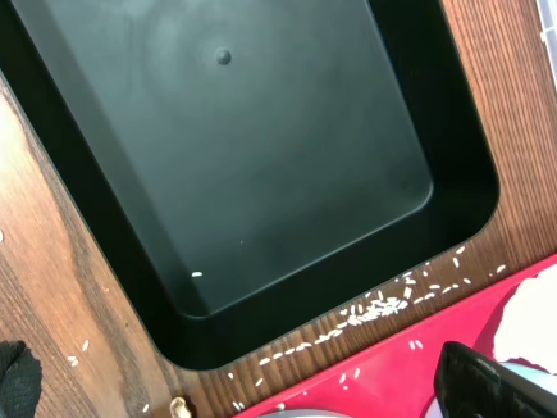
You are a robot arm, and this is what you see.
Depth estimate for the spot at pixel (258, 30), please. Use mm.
216 mm.
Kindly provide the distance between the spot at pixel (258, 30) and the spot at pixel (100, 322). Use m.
0.179 m.
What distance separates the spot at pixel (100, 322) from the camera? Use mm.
222 mm.
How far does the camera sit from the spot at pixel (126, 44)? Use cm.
20.2 cm.
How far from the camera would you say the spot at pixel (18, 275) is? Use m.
0.208 m.
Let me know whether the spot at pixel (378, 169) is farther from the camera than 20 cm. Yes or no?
Yes.
